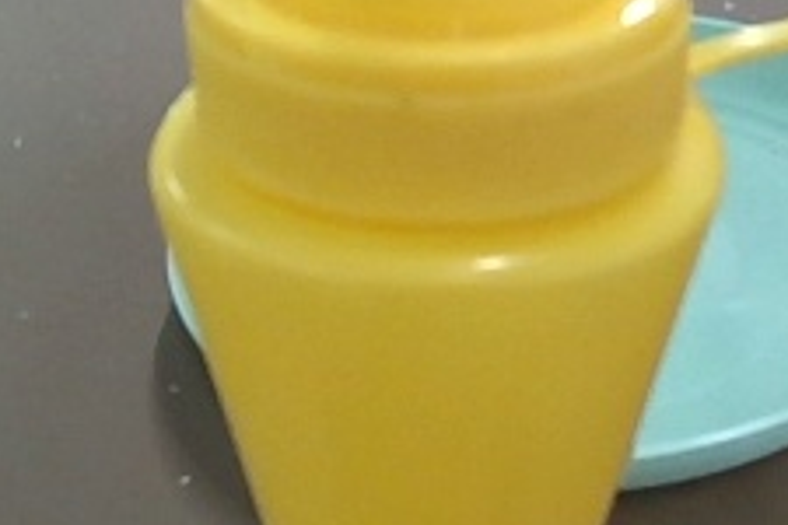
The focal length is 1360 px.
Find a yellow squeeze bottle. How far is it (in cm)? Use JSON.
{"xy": [436, 162], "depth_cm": 8.6}
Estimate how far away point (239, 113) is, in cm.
8.8
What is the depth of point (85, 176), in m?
0.410
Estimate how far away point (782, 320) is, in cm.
32.2
